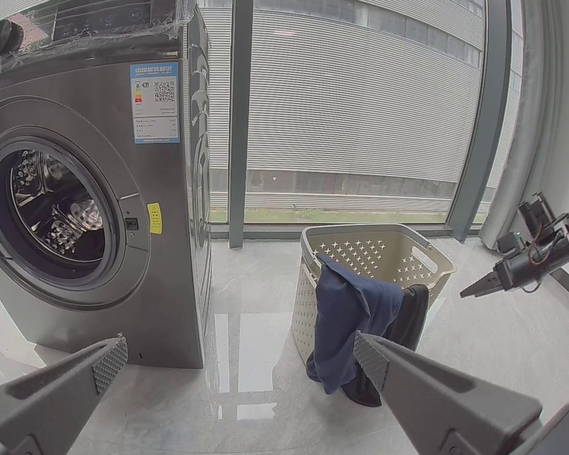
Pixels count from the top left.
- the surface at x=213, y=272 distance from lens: 98 cm.
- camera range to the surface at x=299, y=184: 125 cm.
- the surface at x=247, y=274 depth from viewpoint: 100 cm.
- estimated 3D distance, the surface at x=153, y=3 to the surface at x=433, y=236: 181 cm.
